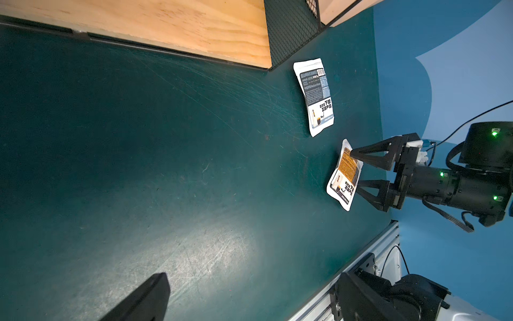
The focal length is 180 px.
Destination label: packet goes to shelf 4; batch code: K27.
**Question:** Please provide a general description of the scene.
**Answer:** A dark green work surface holds two small printed packets, and a black robotic gripper reaches in from the right towards one of them. A wooden object with a dark mesh side stands at the top of the view. A blue patterned surface is visible beyond the table.

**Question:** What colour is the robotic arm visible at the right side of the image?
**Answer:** Black

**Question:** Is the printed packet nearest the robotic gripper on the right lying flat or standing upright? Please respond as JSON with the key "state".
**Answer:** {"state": "lying flat"}

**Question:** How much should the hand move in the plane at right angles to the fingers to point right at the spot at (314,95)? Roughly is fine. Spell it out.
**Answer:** Right eleven centimetres and up five centimetres

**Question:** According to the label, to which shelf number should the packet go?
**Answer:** The packet should go to shelf 4.

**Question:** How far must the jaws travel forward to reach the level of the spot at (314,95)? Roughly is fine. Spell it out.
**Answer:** Twenty-nine centimetres

